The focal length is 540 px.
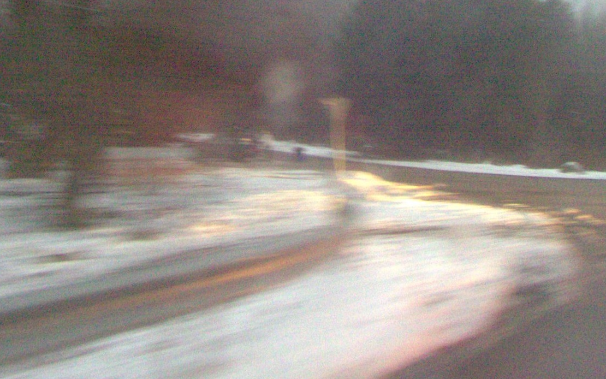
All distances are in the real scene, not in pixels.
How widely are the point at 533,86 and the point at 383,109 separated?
10541mm

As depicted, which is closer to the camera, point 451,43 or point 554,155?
point 554,155

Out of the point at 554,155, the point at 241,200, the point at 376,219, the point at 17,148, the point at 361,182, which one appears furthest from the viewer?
the point at 554,155

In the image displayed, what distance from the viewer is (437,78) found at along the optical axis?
37.4 metres

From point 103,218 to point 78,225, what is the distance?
1.31ft

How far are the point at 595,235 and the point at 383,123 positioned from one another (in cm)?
2943

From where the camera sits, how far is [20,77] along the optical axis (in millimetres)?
7446

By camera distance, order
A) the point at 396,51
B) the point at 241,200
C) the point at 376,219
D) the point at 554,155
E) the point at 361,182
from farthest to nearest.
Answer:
the point at 396,51
the point at 554,155
the point at 361,182
the point at 241,200
the point at 376,219

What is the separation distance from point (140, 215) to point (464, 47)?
1389 inches

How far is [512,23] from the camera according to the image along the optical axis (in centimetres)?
3543

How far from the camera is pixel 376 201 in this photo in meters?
11.8

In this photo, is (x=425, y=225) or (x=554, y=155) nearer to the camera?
(x=425, y=225)

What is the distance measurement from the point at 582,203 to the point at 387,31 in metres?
28.9

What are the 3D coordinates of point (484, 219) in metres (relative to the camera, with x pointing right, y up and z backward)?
(3.14, -0.50, -9.42)

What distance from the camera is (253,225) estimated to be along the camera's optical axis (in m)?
8.75

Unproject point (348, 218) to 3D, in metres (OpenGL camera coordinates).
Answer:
(0.80, -0.48, -9.50)

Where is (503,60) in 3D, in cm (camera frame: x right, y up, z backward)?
(1595, 986, -4219)

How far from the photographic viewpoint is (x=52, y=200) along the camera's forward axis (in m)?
7.75

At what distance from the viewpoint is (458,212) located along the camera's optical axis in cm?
1034

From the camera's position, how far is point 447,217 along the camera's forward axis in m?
9.82

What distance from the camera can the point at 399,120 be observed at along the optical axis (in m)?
40.2

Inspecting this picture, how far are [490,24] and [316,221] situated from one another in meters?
32.4

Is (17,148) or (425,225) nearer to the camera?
(17,148)
